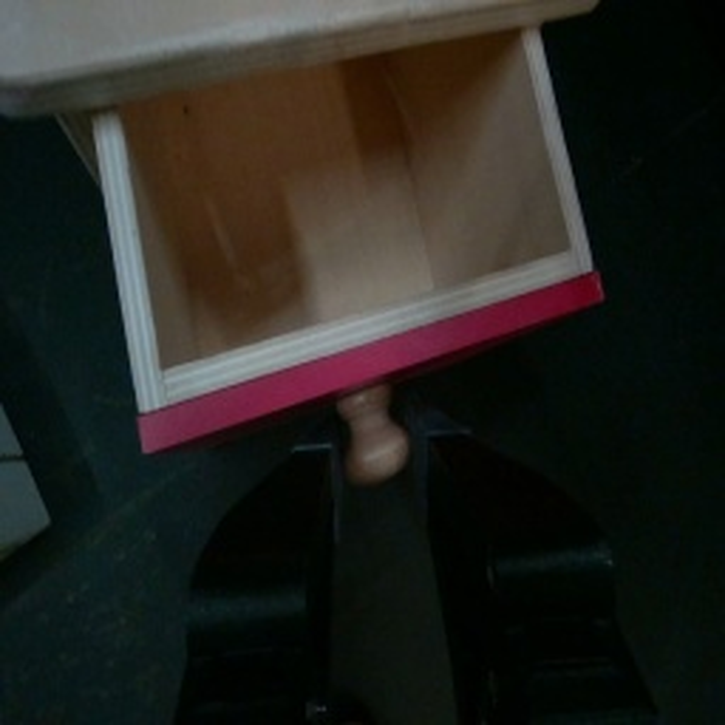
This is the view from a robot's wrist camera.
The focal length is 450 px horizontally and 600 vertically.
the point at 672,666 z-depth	20.3 centimeters.
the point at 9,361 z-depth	16.1 centimeters.
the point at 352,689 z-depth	17.3 centimeters.
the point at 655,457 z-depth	21.3 centimeters.
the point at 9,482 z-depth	14.6 centimeters.
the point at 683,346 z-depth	22.4 centimeters.
